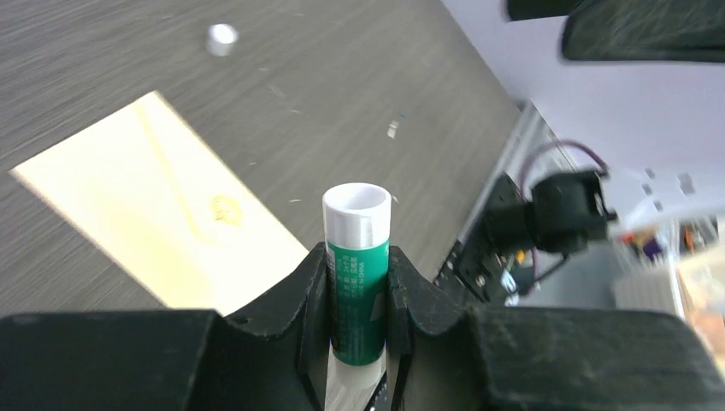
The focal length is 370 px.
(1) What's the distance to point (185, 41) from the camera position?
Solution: 12.9 in
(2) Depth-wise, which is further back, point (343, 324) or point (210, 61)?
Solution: point (210, 61)
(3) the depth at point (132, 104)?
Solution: 11.3 in
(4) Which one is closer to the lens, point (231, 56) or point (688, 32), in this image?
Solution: point (688, 32)
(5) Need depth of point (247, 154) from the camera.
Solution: 13.1 in
